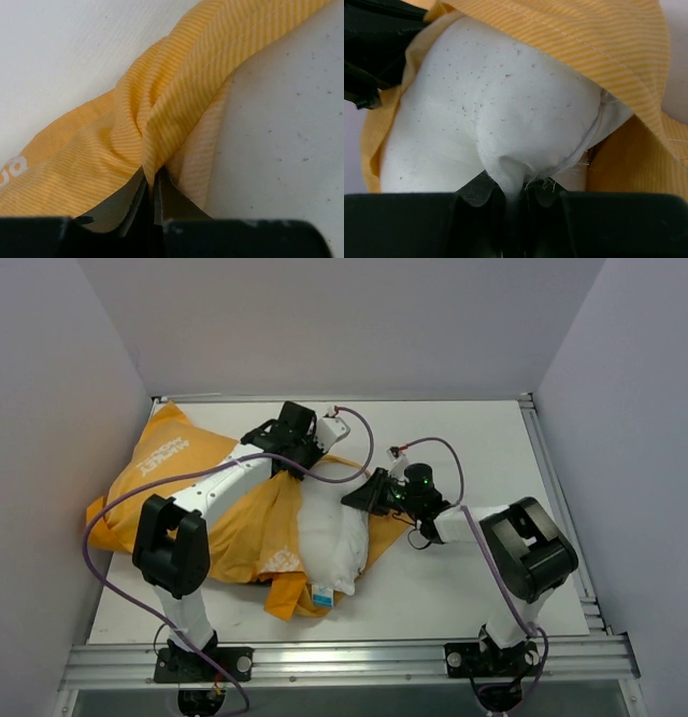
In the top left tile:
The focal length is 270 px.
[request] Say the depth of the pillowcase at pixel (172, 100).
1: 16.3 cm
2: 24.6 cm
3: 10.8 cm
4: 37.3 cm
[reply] 1
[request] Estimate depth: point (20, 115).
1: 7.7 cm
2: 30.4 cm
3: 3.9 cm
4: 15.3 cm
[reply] 2
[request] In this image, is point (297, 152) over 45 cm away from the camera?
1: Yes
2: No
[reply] 2
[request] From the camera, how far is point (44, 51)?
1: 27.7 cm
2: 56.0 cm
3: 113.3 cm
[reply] 1
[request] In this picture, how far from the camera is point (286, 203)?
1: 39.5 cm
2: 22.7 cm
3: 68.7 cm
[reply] 2
